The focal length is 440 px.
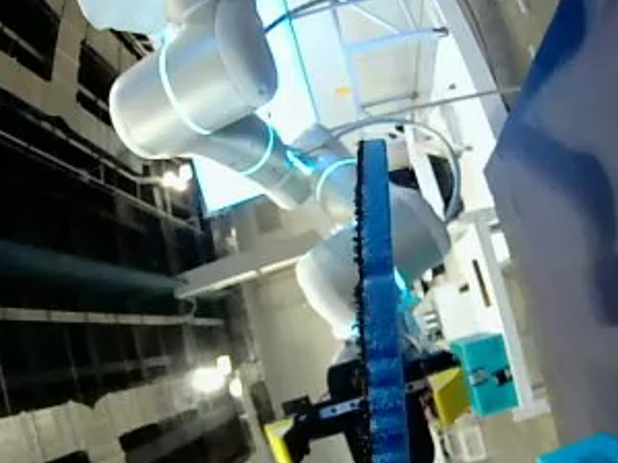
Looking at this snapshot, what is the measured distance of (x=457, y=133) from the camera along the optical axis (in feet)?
10.92

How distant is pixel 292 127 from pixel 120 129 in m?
1.62

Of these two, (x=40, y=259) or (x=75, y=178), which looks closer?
(x=40, y=259)

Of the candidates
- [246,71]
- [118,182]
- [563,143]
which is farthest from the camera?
[118,182]

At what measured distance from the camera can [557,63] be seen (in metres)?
0.52

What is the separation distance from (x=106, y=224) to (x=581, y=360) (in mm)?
5823

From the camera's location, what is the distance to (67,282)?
479.6 cm

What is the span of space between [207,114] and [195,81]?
40 millimetres

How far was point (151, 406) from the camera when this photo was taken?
5546 millimetres

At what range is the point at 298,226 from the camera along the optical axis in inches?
255.46

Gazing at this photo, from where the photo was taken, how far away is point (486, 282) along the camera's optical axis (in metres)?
1.49

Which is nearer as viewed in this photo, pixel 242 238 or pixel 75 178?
pixel 75 178

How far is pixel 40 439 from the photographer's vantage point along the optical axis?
12.219ft

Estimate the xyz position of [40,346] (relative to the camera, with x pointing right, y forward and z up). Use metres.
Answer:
(-3.119, 4.175, -1.086)

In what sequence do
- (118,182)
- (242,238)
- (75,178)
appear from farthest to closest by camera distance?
1. (242,238)
2. (118,182)
3. (75,178)

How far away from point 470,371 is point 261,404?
6154mm

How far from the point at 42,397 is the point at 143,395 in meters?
1.73

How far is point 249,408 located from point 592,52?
7.44m

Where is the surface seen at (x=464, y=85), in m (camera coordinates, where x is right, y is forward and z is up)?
(1.022, 2.818, 1.058)

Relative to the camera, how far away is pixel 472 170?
3.24 meters

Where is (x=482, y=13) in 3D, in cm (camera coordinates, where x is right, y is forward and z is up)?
(102.0, 243.9, 147.2)

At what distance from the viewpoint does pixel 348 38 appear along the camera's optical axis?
3276 millimetres

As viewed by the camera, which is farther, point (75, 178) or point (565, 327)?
point (75, 178)
